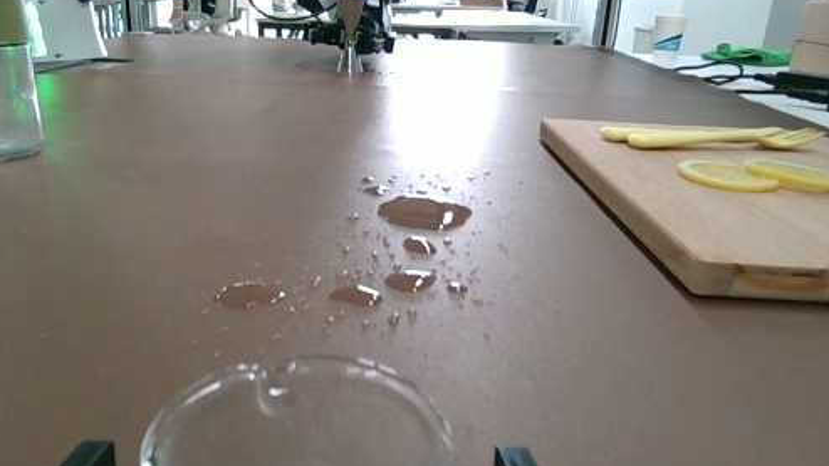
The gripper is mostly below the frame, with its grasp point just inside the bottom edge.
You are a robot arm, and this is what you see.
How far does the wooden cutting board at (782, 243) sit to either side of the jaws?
Right 21.5 cm

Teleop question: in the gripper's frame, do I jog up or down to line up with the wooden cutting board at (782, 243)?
Up

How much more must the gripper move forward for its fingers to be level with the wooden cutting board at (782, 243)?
Around 14.3 cm

